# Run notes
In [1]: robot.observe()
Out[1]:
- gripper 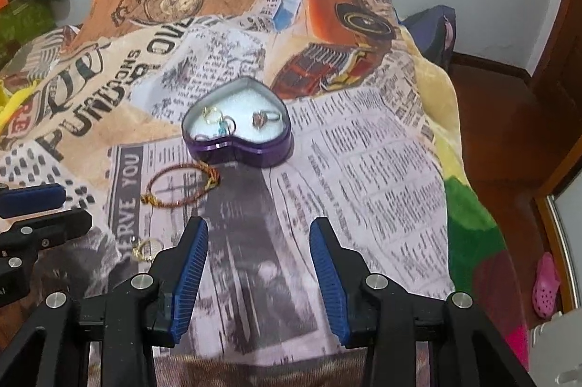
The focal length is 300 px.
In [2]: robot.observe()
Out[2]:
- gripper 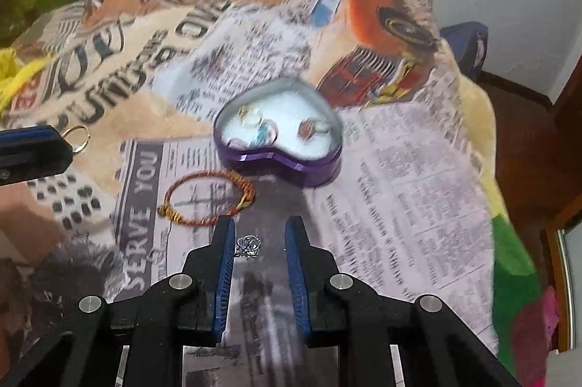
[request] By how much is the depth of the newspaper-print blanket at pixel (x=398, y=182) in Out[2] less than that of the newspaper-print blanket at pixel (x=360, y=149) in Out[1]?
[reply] 5.2 centimeters.
